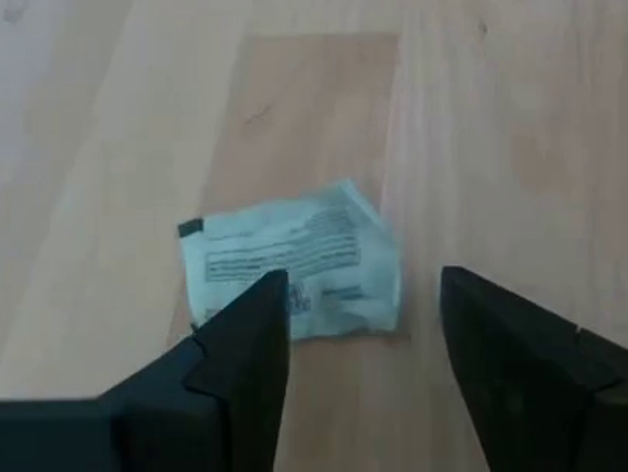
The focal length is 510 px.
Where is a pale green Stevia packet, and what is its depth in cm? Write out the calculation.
Pixel: (297, 268)
Edges: (186, 282), (399, 252)
Size in pixels = √((399 − 186)² + (282 − 252)²) = 215 px
Real size ≈ 5.0 cm
Distance = focal length × real size ÷ size in pixels = 510 × 5.0 ÷ 215 = 11.9 cm
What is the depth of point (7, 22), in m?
0.182
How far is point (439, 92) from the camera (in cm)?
12.7
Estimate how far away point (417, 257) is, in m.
0.111
